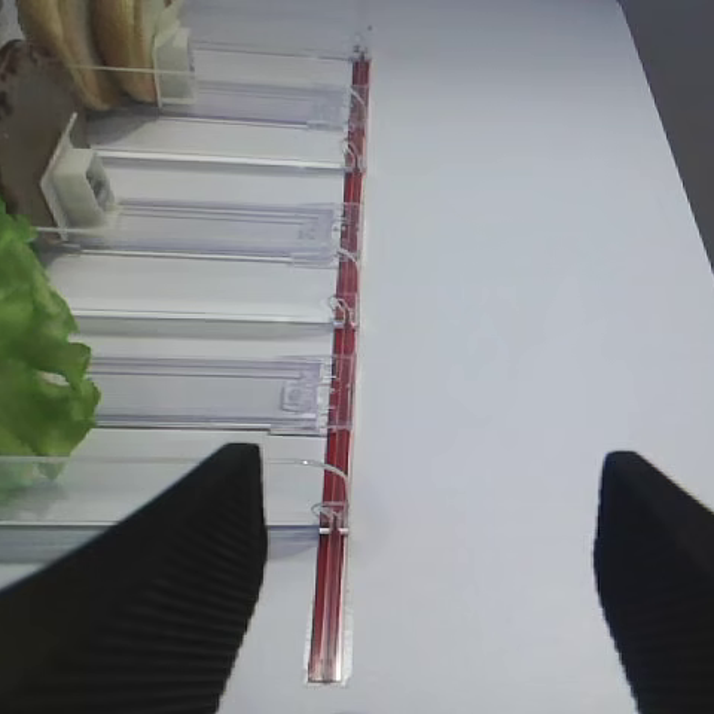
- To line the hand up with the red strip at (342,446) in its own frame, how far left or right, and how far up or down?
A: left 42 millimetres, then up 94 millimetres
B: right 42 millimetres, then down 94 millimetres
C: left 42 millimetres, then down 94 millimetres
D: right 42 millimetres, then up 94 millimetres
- C
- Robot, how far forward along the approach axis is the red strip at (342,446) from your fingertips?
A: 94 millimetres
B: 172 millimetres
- B
